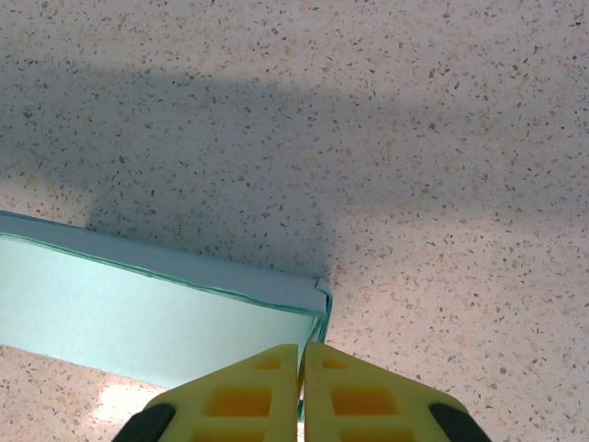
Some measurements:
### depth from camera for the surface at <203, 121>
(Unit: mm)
approximately 236 mm

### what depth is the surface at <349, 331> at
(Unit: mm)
approximately 222 mm

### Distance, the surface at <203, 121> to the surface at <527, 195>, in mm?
approximately 196 mm

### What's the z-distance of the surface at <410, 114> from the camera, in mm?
approximately 226 mm

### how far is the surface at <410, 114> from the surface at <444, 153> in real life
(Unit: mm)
approximately 31 mm

